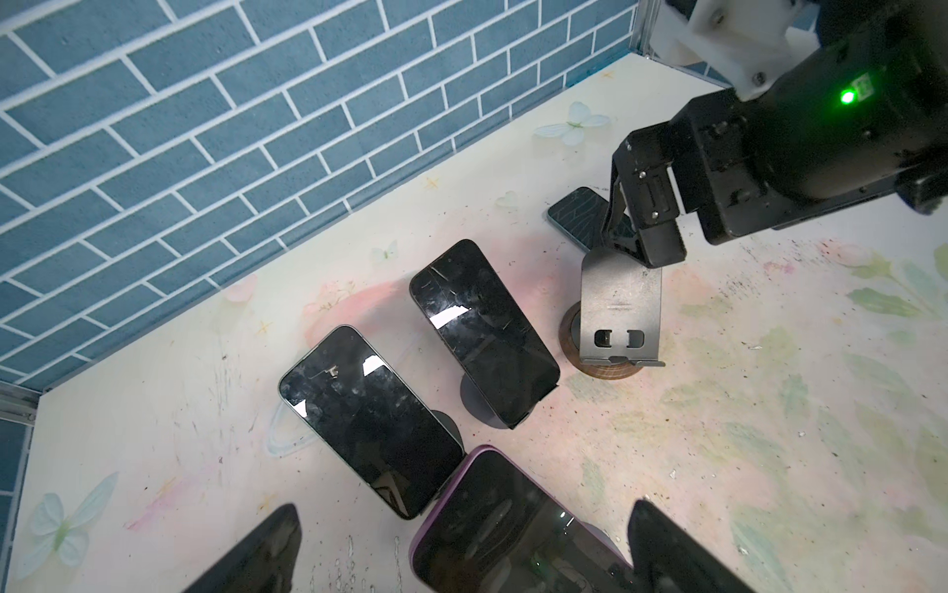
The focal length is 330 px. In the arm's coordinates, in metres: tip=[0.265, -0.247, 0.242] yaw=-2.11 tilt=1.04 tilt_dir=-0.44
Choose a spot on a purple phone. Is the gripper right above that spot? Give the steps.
Purple phone: pixel (498, 540)
Where the gripper would land: (488, 533)
Gap right in the picture ~ 0.005 m
Gap up in the picture ~ -0.003 m
Picture right, in the arm's axes = (cos(yaw), sin(yaw)) = (cos(-2.11), sin(-2.11)) = (-0.513, -0.858)
Picture up, in the arm's axes = (-sin(yaw), cos(yaw)) = (0.858, -0.513)
Move = gap right * picture right + gap up * picture up = 0.005 * (-0.513, -0.858) + (-0.003) * (0.858, -0.513) = (-0.005, -0.003) m
Target = tip + move = (0.265, -0.247) + (-0.005, -0.003) = (0.260, -0.250) m
Distance to move = sqrt((-0.005)**2 + (-0.003)**2) = 0.006 m
Lined up (within 0.02 m)? 0.006 < 0.02, so yes
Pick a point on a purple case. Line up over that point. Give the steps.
Purple case: pixel (485, 447)
Where the gripper would land: (488, 533)
Gap right in the picture ~ 0.001 m
Gap up in the picture ~ 0.037 m
Picture right, in the arm's axes = (cos(yaw), sin(yaw)) = (cos(-2.11), sin(-2.11)) = (-0.513, -0.858)
Picture up, in the arm's axes = (-sin(yaw), cos(yaw)) = (0.858, -0.513)
Move = gap right * picture right + gap up * picture up = 0.001 * (-0.513, -0.858) + 0.037 * (0.858, -0.513) = (0.031, -0.020) m
Target = tip + move = (0.265, -0.247) + (0.031, -0.020) = (0.296, -0.267) m
Distance to move = sqrt(0.031**2 + (-0.020)**2) = 0.037 m
Already lined up (within 0.02 m)? 0.037 >= 0.02, so no
